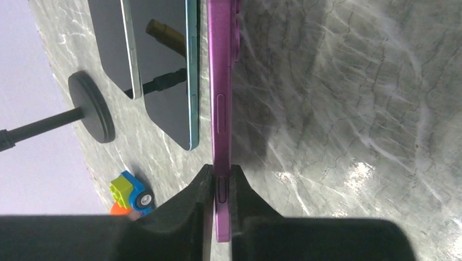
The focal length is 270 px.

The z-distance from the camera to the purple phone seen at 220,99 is 11 cm.
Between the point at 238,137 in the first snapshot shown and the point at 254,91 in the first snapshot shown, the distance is 4 cm.
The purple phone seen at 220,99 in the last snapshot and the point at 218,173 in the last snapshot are 4 cm apart.
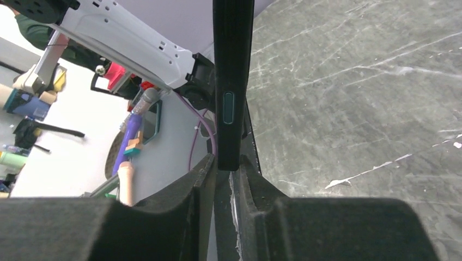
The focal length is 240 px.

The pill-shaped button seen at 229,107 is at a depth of 10 cm.
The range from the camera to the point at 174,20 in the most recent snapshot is 67 cm.
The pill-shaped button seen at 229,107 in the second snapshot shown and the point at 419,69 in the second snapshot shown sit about 34 cm from each other.
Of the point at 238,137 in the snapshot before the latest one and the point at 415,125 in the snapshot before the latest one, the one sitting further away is the point at 238,137 in the snapshot before the latest one.
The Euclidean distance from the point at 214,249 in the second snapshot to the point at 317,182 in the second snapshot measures 22 cm.
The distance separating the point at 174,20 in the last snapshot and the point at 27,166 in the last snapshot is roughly 217 cm.
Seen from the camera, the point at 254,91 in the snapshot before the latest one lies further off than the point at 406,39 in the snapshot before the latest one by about 6 cm.
